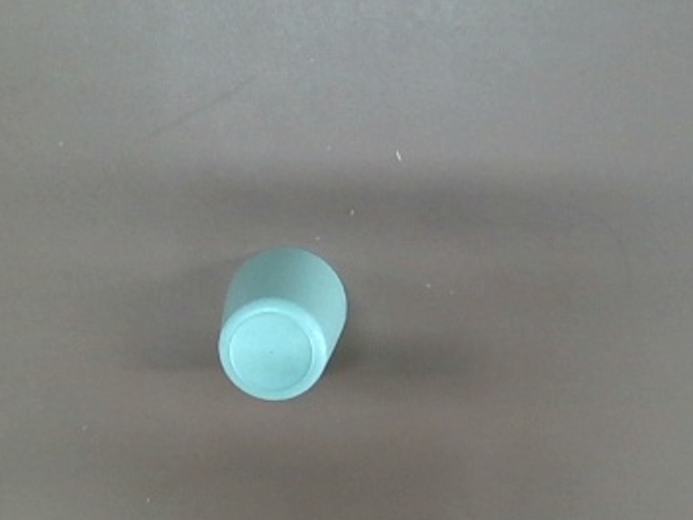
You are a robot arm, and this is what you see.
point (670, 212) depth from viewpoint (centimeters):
46
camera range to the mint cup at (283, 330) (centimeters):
38
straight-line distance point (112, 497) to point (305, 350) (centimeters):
22
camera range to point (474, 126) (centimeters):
45
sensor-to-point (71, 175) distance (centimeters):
45
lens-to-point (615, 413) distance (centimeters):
49
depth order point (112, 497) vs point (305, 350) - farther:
point (112, 497)
